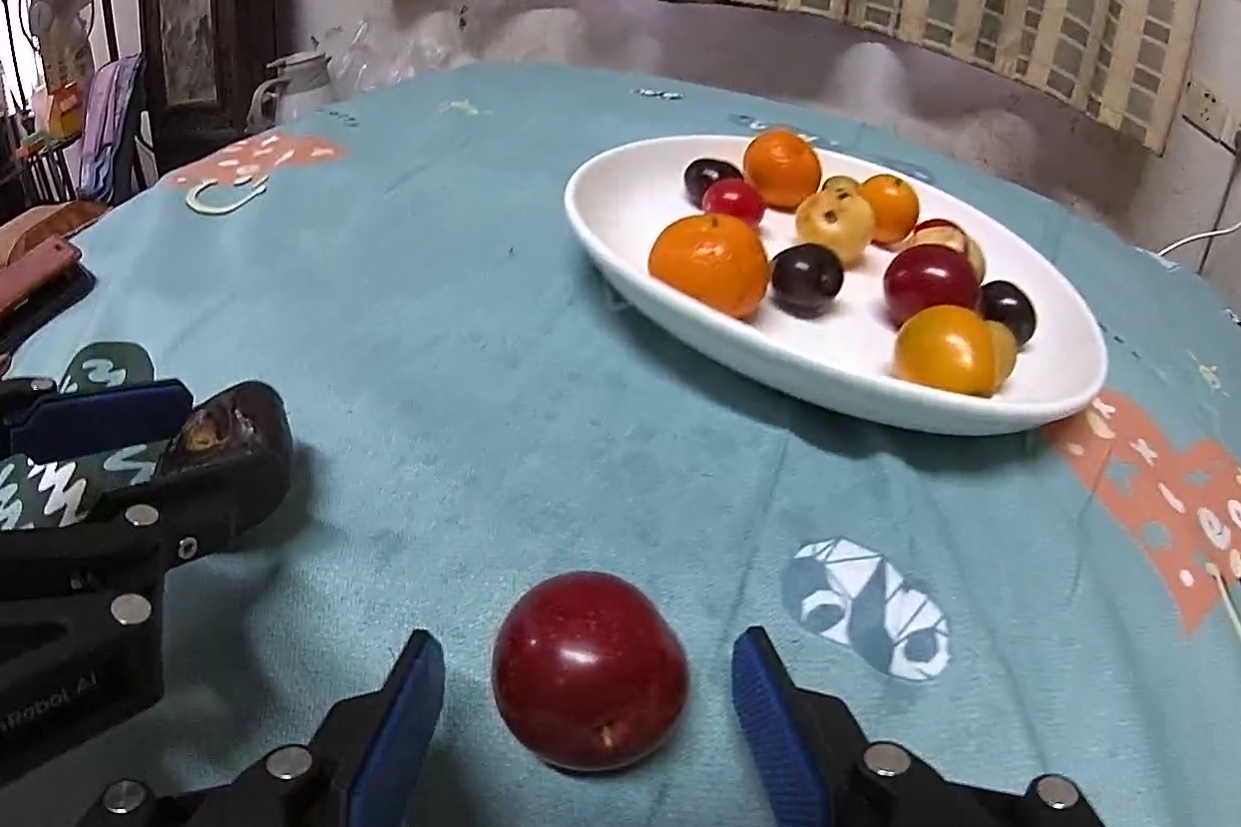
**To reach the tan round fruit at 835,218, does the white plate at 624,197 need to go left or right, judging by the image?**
right

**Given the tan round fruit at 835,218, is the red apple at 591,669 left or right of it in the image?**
left

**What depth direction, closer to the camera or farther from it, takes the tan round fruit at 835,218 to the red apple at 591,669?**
closer

